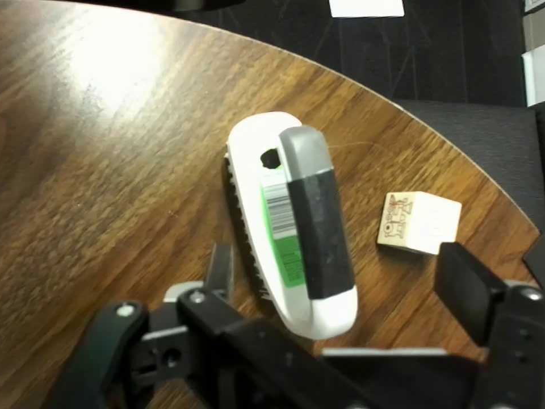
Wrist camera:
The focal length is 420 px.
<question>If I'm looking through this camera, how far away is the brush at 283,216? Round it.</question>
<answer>18 centimetres</answer>
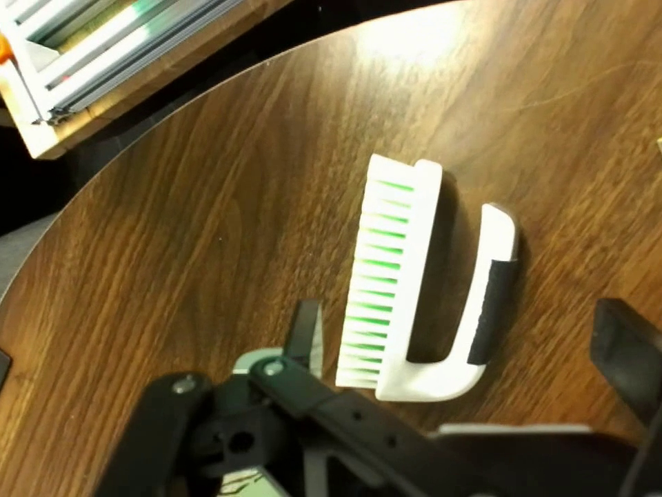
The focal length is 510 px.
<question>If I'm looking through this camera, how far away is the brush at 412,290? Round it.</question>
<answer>20 centimetres</answer>
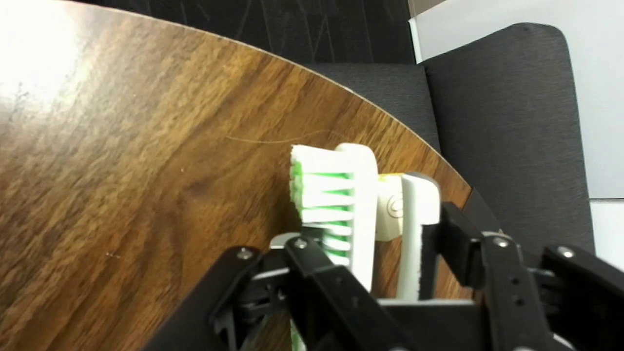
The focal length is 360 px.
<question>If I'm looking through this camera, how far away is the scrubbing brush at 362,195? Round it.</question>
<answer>16 centimetres</answer>
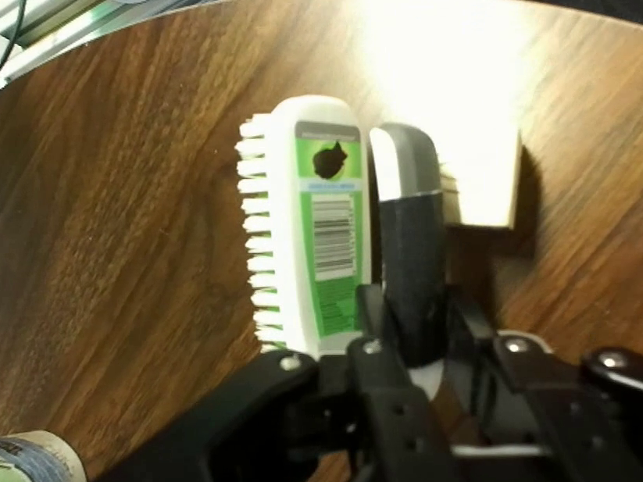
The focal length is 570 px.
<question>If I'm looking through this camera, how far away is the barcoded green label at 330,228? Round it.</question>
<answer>18 centimetres</answer>
